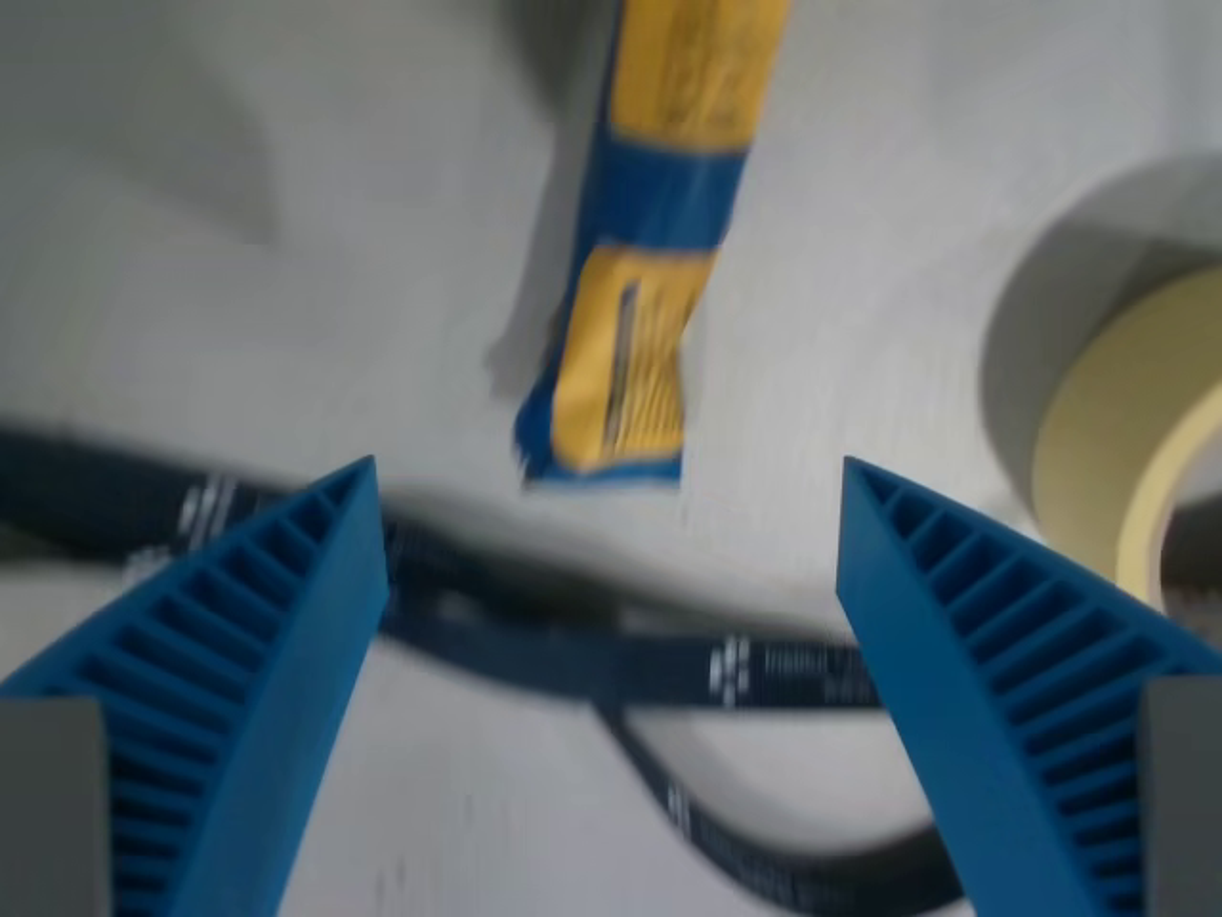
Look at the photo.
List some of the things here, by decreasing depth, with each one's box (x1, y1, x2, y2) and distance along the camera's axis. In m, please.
black lanyard strap: [0, 430, 962, 917], 0.282 m
beige masking tape roll: [1033, 271, 1222, 608], 0.250 m
blue and yellow wrapper: [516, 0, 790, 483], 0.221 m

